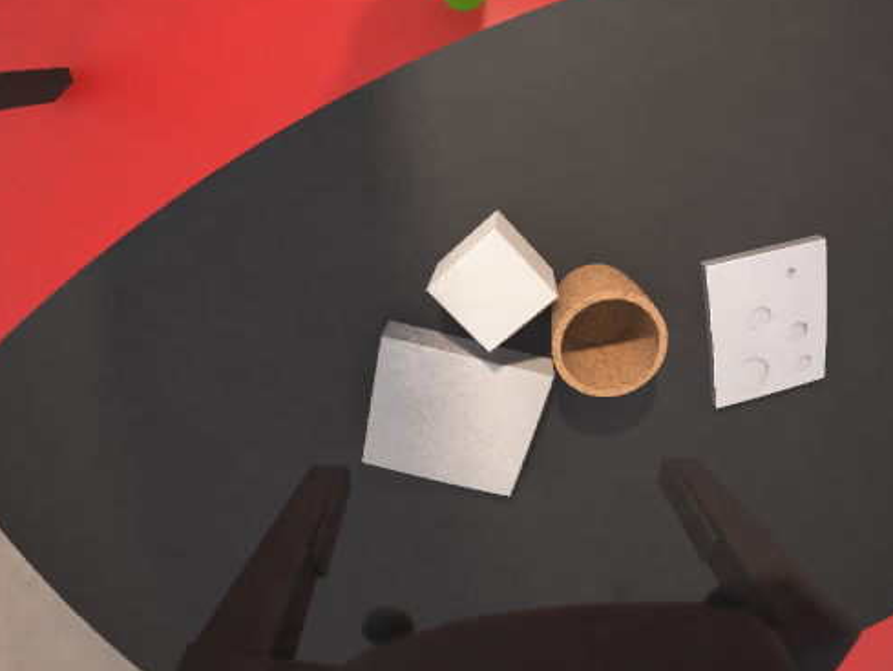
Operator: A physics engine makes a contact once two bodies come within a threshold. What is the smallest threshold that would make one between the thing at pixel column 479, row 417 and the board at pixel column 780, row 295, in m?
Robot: 0.090 metres
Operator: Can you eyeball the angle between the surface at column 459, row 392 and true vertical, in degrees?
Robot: 90°
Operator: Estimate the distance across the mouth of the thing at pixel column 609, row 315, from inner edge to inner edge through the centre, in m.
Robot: 0.046 metres
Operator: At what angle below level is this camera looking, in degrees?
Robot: 64°
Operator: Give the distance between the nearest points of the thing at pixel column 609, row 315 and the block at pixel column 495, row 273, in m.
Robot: 0.005 metres
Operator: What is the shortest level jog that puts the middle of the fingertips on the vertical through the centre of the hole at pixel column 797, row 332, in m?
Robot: 0.173 metres
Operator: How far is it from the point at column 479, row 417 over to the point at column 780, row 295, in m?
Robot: 0.181 metres
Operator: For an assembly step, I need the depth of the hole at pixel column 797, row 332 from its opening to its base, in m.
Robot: 0.004 metres
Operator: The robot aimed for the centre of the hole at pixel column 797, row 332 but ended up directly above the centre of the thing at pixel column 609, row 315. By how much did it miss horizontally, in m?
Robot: 0.123 metres
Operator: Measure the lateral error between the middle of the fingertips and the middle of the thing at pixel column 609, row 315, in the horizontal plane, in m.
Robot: 0.054 metres
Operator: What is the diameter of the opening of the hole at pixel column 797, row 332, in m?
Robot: 0.014 metres
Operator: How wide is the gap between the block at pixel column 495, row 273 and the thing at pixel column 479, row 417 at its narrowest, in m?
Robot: 0.015 metres
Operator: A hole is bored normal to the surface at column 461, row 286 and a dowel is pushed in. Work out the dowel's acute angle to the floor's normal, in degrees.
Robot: 0°
